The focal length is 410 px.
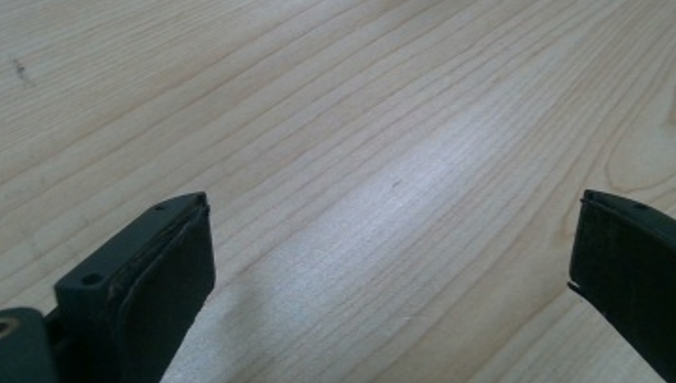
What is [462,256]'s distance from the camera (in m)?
0.13

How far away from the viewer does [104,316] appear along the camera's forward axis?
5.9cm

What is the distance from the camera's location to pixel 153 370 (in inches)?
2.75

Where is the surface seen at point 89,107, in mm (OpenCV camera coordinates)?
(-90, -30, 148)

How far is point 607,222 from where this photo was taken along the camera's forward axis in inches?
3.15

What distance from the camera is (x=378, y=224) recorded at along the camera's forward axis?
134 millimetres

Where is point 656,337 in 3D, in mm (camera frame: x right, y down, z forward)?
(56, 26, 71)

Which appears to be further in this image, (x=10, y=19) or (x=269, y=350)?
(x=10, y=19)

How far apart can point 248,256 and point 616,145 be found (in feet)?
0.45

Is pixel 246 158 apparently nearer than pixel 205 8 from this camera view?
Yes

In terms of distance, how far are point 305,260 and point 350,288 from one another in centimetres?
1.7

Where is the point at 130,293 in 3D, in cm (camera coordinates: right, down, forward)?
(-3.2, 1.6, 6.3)

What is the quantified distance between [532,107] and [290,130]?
9.3 centimetres

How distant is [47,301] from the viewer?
0.12 metres

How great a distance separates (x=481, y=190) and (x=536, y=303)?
0.04 meters

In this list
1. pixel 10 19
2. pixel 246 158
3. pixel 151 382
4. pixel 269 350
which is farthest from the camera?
pixel 10 19

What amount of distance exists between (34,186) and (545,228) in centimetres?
17.0

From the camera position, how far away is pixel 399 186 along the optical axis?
139 millimetres

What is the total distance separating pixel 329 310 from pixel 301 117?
0.07 meters

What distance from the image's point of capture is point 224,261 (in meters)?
0.13

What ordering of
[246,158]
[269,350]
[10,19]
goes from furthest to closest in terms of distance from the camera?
[10,19]
[246,158]
[269,350]

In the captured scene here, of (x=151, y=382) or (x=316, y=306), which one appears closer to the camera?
(x=151, y=382)

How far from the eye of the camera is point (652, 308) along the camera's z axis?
71mm
